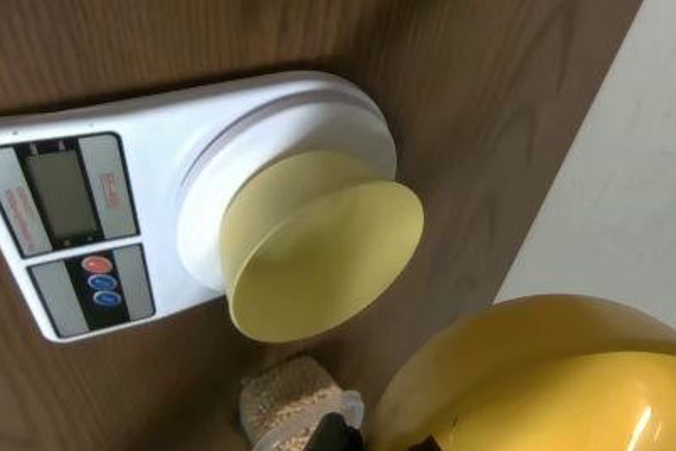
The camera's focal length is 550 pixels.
Side to side, the width of the scale is about 195 mm.
Taking depth into account, the scale @ [108, 182] and the bright yellow scoop @ [624, 448] are 239 mm apart.
Measured from the camera, the scale is 255 mm away.
